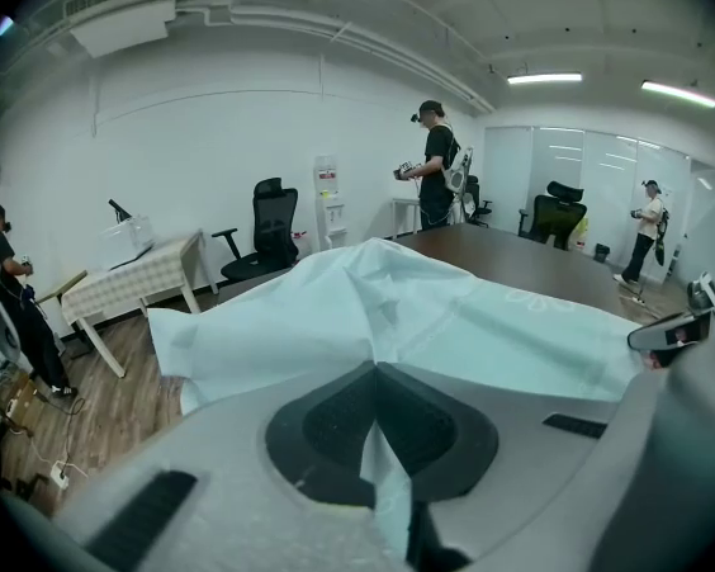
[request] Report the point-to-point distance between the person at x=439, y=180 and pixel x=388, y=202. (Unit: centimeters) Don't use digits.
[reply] One hundred fifty-one centimetres.
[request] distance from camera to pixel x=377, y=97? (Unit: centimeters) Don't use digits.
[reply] One hundred ninety-two centimetres.
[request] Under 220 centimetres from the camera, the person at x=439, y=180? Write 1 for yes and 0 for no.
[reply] 1
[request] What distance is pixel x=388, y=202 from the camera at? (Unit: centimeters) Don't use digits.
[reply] Two hundred seventy-three centimetres.
